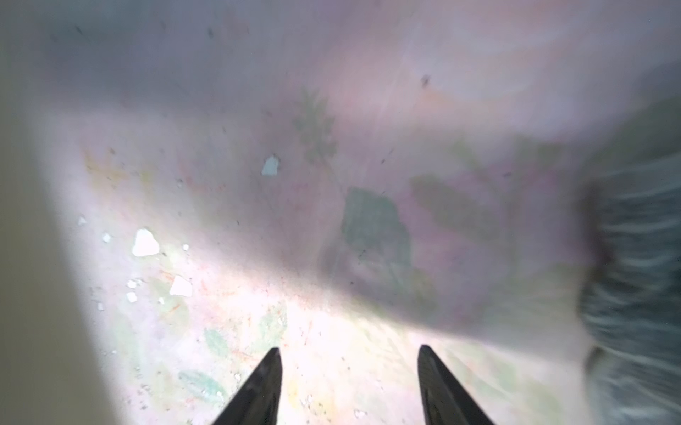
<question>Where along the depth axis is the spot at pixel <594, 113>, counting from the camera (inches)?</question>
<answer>3.8 inches.</answer>
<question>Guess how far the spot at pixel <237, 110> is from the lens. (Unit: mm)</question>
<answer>129 millimeters.</answer>
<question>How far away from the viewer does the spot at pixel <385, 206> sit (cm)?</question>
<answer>11.8 centimeters.</answer>
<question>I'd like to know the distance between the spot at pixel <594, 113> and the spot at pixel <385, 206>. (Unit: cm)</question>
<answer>9.0 centimeters.</answer>
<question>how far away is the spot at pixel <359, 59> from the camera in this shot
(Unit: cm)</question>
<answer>11.3 centimeters.</answer>
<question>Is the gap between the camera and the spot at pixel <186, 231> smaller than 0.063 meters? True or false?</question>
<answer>False.</answer>
